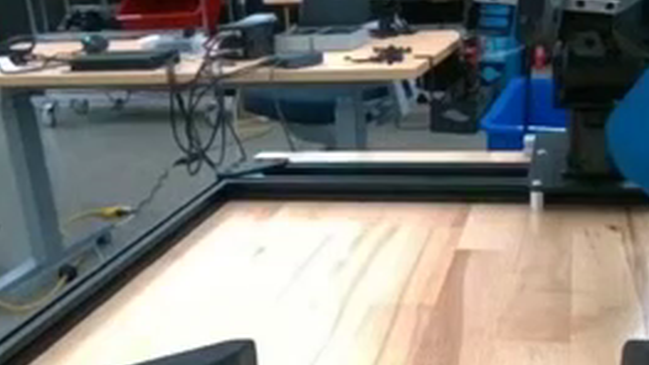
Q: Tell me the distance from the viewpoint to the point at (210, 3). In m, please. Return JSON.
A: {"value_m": 4.33}
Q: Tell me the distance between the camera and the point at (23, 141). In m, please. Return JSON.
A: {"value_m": 2.67}
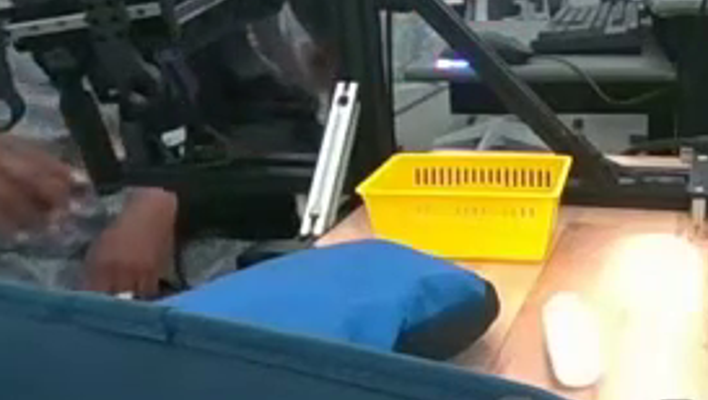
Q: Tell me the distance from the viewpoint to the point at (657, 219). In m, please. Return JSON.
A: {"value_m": 0.69}
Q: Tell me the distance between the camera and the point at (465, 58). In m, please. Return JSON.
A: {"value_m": 0.74}
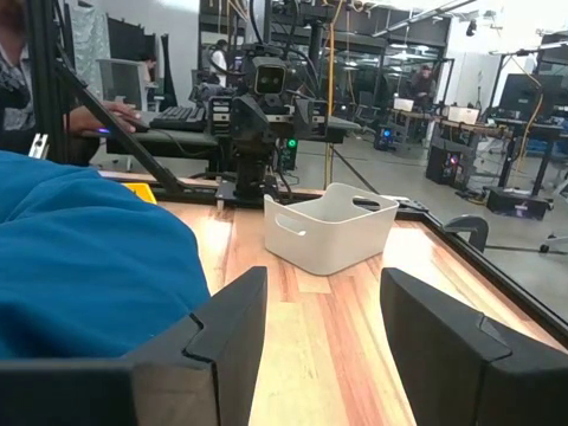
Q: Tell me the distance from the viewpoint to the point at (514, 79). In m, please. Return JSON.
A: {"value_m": 4.28}
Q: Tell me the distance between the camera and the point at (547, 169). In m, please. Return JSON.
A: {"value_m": 4.06}
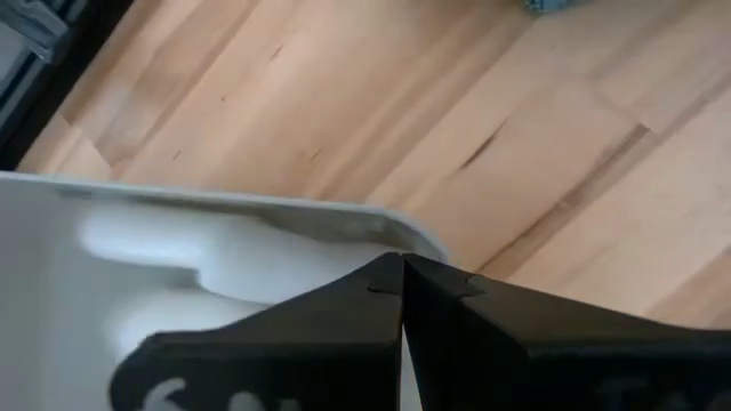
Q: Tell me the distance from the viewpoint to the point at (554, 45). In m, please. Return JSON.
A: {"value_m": 0.16}
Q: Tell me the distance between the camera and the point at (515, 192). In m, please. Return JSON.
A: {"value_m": 0.17}
